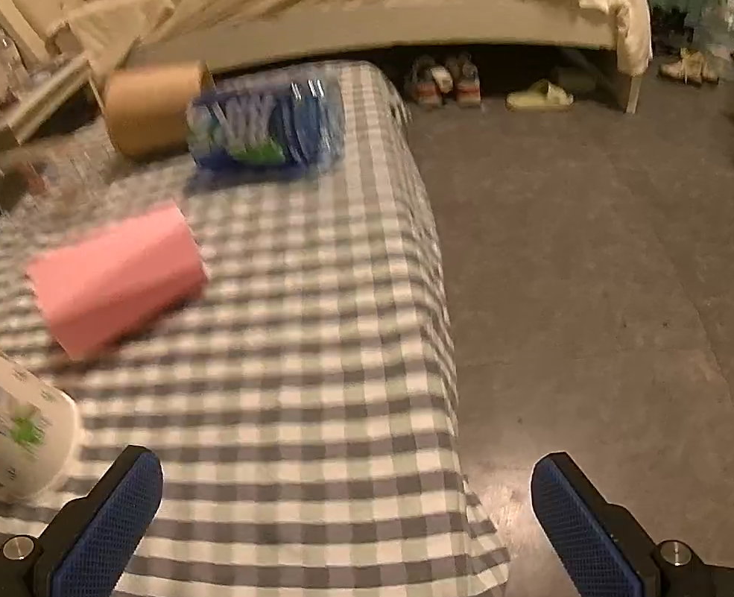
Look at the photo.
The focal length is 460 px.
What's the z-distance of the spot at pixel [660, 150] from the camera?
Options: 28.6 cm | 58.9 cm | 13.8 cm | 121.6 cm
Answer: 121.6 cm
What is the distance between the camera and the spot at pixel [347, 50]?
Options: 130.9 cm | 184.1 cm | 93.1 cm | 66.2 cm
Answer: 130.9 cm
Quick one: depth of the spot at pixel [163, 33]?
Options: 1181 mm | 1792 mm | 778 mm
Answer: 1181 mm
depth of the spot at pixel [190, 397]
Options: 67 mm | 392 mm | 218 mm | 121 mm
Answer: 218 mm
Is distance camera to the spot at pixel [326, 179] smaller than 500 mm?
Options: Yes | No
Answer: Yes
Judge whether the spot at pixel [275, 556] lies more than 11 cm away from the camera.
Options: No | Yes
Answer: Yes
